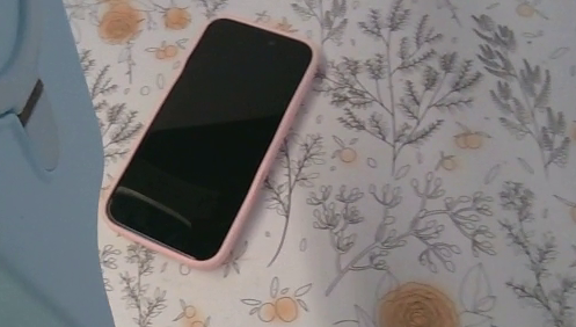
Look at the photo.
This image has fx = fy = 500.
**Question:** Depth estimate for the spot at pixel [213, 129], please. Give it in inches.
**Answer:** 11.1 in

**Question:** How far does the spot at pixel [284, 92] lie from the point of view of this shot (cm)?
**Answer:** 29.1 cm

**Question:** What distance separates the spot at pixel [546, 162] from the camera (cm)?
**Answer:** 29.0 cm

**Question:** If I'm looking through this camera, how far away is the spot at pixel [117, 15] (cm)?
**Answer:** 32.9 cm

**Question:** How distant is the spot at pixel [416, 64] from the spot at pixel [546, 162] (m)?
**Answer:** 0.090 m

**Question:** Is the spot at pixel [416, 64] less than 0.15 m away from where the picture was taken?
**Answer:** no

